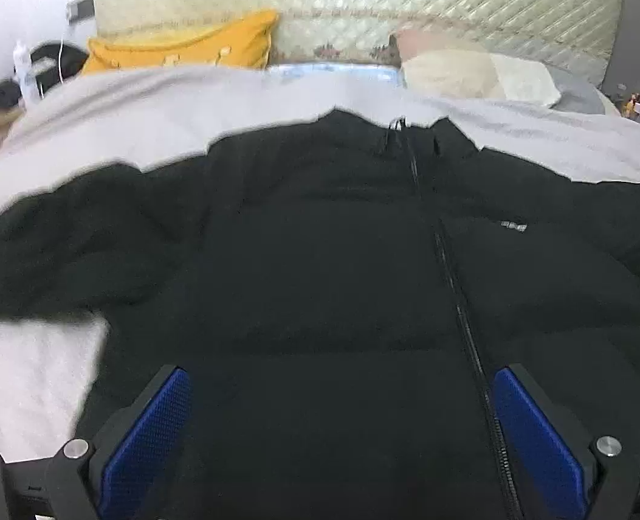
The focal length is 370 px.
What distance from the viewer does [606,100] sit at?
754 mm

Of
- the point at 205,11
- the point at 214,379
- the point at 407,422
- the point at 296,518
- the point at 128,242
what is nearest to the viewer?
the point at 296,518

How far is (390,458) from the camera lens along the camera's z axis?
0.196m

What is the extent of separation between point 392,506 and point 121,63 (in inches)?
44.90

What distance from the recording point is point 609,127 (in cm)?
63.3

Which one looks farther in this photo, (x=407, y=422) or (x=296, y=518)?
(x=407, y=422)

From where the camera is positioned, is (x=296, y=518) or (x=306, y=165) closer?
(x=296, y=518)

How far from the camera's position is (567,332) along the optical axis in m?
0.250

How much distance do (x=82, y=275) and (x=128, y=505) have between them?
0.981ft

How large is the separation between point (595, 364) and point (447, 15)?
1.039 m

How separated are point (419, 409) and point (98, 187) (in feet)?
1.176

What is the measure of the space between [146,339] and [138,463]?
0.215 m

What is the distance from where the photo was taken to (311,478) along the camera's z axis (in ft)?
0.624

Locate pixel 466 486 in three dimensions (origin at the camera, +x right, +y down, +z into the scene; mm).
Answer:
(83, 132, 176)

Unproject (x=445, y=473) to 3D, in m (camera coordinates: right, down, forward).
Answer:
(0.071, 0.125, 0.184)

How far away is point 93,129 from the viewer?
63.6cm

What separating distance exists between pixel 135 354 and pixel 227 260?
112 millimetres

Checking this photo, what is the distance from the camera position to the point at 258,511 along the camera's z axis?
17.7 cm

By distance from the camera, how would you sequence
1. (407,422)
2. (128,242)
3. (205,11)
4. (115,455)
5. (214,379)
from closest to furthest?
(115,455) < (407,422) < (214,379) < (128,242) < (205,11)

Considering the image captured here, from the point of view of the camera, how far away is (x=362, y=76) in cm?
69.4

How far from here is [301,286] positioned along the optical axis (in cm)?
29.4

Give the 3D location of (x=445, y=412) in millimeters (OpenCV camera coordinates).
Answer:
(79, 97, 215)

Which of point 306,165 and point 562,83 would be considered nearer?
point 306,165
